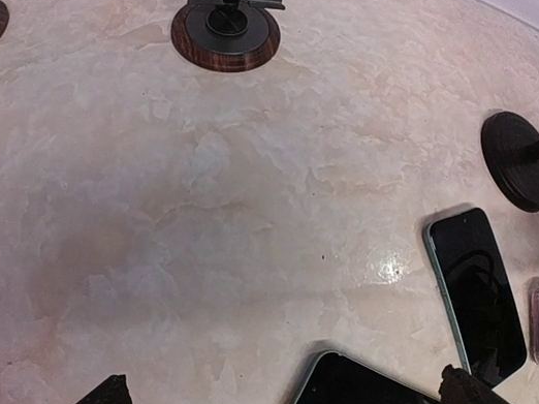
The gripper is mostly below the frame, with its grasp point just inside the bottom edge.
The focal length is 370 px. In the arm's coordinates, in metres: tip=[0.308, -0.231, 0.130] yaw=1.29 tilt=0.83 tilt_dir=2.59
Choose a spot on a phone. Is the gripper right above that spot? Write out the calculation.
Phone: at (461, 244)
Where the gripper would land: (230, 366)
Error right in the image ≈ 0.178 m
Error up in the image ≈ 0.080 m
Image right, in the arm's axes = (cos(yaw), sin(yaw)) = (cos(1.29), sin(1.29)) = (0.277, 0.961)
Image up, in the arm's axes = (-sin(yaw), cos(yaw)) = (-0.961, 0.277)
Move = error right × image right + error up × image up = 0.178 × (0.277, 0.961) + 0.080 × (-0.961, 0.277) = (-0.028, 0.193) m
New position = tip + move = (0.308, -0.231) + (-0.028, 0.193) = (0.280, -0.038) m
Distance to move = √((-0.028)² + 0.193²) = 0.195 m
Lined up (within 0.02 m)? 0.195 ≥ 0.02, so no
